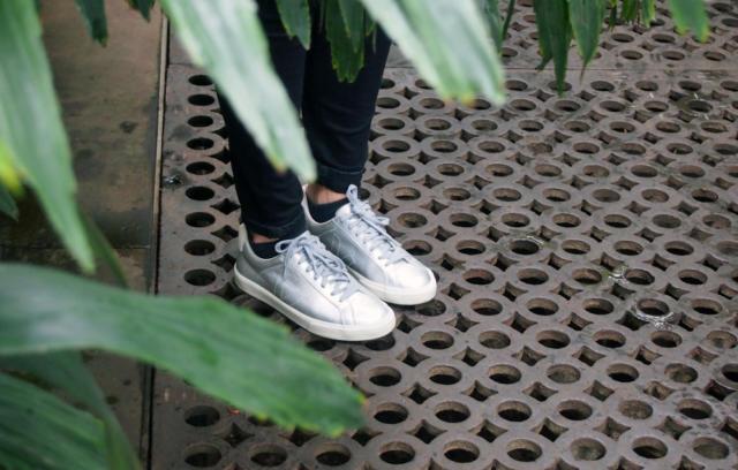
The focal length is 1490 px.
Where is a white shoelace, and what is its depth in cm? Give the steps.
Location: (319, 264)
Edge pixels: (283, 240), (354, 292)
Size in the image = sqrt((354 - 283)^2 + (292 - 240)^2) = 88 px
True size: about 12.8 cm
Distance = focal length * true size / size in the image = 1490 * 12.8 / 88 = 216.7 cm
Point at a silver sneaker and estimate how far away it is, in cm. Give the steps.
Location: (313, 289)
Edge pixels: (240, 251), (391, 330)
Size in the image = sqrt((391 - 240)^2 + (330 - 251)^2) = 170 px
True size: about 24.4 cm
Distance = focal length * true size / size in the image = 1490 * 24.4 / 170 = 213.9 cm
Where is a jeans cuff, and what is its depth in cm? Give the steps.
Location: (277, 229)
Edge pixels: (246, 227), (307, 227)
Size in the image = 307 - 246 = 61 px
True size: about 8.7 cm
Distance = focal length * true size / size in the image = 1490 * 8.7 / 61 = 212.5 cm
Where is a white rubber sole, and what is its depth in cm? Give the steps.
Location: (310, 320)
Edge pixels: (233, 280), (384, 335)
Size in the image = sqrt((384 - 233)^2 + (335 - 280)^2) = 161 px
True size: about 22.8 cm
Distance = focal length * true size / size in the image = 1490 * 22.8 / 161 = 211.0 cm
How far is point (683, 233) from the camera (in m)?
2.328
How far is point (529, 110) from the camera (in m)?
2.605
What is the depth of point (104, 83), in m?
2.633
